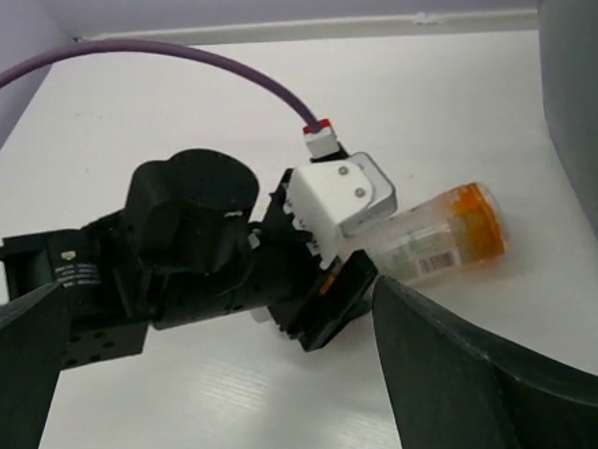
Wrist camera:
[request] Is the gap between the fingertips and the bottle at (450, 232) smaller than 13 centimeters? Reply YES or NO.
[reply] NO
